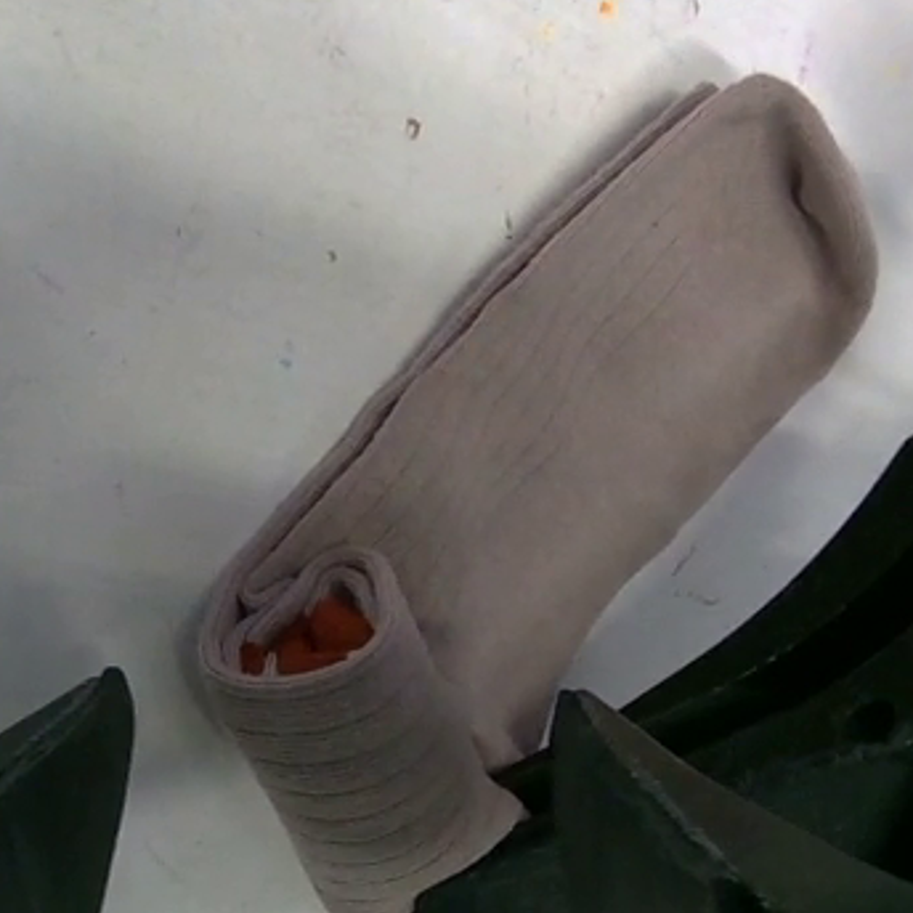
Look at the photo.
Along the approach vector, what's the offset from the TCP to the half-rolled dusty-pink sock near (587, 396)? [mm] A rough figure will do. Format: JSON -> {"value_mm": 71}
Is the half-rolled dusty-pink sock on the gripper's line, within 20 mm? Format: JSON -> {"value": false}
